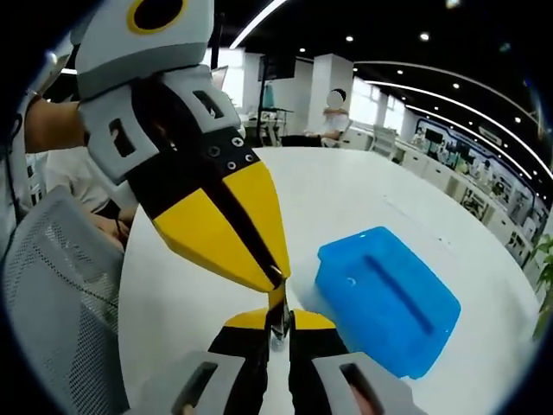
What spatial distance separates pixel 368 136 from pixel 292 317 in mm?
3001

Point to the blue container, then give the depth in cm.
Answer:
(384, 298), 18.9 cm

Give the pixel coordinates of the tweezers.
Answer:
[276,338]

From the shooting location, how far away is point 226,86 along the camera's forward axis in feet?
10.014

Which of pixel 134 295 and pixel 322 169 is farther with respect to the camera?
pixel 322 169

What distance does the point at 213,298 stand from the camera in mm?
179

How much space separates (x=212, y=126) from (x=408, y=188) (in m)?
0.685

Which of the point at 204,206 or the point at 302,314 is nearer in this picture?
the point at 204,206

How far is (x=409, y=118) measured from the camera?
13.396ft

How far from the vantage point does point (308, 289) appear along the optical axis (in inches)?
7.99

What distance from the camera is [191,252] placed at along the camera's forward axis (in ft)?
0.186

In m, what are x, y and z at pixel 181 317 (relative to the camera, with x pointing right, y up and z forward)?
(-0.103, -0.103, 0.152)

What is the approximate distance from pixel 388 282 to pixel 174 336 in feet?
0.873

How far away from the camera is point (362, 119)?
4.034 m

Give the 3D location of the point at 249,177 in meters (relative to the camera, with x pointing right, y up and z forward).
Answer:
(-0.012, 0.017, 0.073)

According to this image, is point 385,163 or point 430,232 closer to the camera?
point 430,232

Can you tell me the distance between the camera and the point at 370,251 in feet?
0.789

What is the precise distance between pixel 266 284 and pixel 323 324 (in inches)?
1.57

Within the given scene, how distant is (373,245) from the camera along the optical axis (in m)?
0.235
